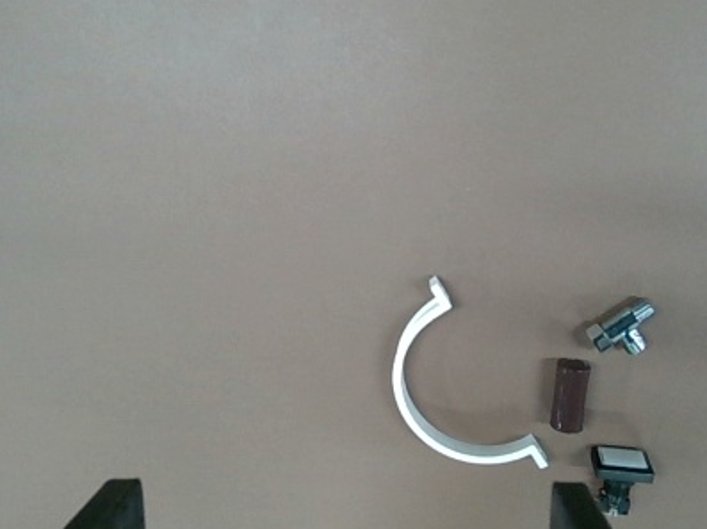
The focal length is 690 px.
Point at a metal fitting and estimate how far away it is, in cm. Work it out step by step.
Position in the image: (611, 332)
Opposite edges: (614, 311), (638, 353)
Apparent size = sqrt((638 - 614)^2 + (353 - 311)^2) = 48 px
Real size: about 4.2 cm
Depth = focal length * real size / apparent size = 690 * 4.2 / 48 = 60.4 cm
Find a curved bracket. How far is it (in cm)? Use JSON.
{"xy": [474, 453], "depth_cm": 63.3}
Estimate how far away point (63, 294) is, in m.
0.661
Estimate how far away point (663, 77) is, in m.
0.565
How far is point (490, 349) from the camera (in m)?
0.630
